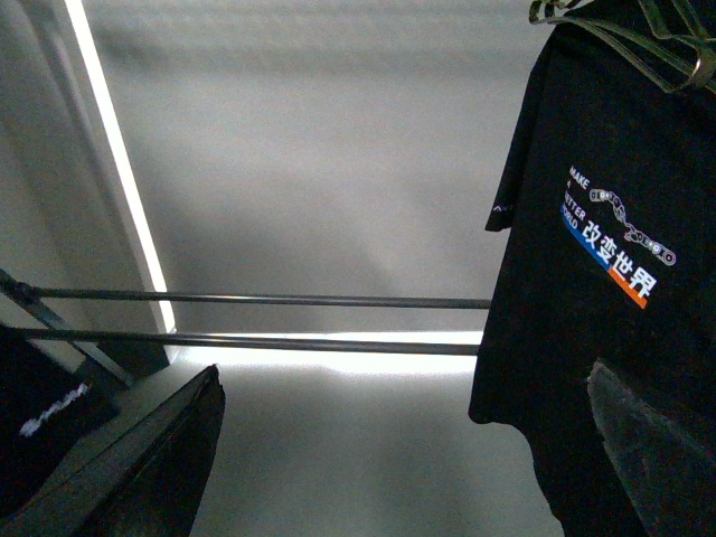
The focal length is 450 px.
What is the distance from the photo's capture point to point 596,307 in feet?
1.954

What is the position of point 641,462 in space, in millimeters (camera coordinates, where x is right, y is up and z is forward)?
(54, -36, 83)

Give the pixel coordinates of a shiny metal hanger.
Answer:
(625, 40)

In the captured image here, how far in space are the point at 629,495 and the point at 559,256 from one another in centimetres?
63.7

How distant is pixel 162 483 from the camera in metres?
0.075

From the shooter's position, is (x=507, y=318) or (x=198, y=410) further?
(x=507, y=318)

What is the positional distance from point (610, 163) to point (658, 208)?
0.304 ft

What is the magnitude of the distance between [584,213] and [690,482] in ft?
1.924

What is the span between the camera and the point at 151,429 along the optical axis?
0.077m

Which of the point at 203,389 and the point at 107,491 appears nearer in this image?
the point at 107,491

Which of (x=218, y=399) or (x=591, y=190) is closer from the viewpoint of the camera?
(x=218, y=399)

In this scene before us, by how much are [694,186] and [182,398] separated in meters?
0.484

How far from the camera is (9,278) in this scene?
117.8 centimetres

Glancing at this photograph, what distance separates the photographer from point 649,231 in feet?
1.583

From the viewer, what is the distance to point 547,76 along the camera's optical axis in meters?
0.610

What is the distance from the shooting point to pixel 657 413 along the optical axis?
7.9 cm

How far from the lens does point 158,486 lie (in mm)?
74

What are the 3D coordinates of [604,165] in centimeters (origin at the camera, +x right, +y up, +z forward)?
(30.0, 13.3, 53.9)
